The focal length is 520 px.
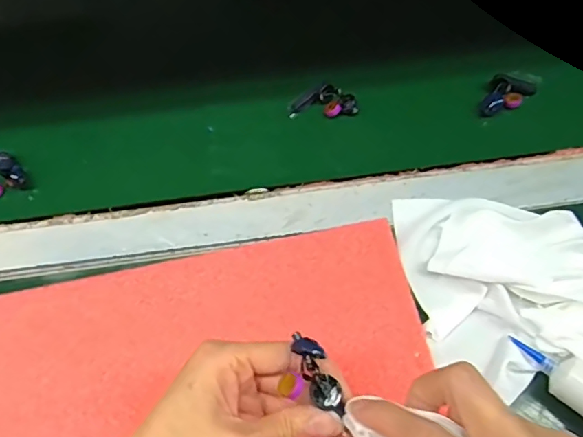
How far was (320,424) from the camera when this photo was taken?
23.8 centimetres

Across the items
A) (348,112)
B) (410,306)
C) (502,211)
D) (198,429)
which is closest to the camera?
(198,429)

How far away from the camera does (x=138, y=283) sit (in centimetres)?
32.8

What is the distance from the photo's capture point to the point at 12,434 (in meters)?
0.290

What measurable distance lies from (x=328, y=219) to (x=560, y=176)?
0.556ft

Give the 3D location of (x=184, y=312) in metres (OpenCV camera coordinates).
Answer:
(-0.066, 0.058, 0.319)

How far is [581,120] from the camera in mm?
452

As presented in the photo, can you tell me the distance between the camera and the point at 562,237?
1.092 feet

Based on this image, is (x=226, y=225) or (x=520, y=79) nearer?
(x=226, y=225)

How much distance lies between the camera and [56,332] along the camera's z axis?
1.031 ft

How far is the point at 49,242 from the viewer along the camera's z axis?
1.154 ft

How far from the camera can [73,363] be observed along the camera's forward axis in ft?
1.005

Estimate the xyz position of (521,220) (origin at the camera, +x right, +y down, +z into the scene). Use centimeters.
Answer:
(15.2, 0.2, 34.1)

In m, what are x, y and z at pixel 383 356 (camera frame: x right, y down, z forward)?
(0.054, 0.081, 0.302)

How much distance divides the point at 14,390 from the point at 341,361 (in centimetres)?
19.1

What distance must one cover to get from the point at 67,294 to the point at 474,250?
25.8 centimetres

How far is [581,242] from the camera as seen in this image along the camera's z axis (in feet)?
1.084

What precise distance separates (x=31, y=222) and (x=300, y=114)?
20.9 centimetres

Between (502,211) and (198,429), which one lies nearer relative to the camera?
(198,429)

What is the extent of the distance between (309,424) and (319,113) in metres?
0.238

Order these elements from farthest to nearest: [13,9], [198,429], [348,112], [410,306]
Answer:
[13,9]
[348,112]
[410,306]
[198,429]

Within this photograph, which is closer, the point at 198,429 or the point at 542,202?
the point at 198,429

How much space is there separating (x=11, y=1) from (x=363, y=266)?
1.128m
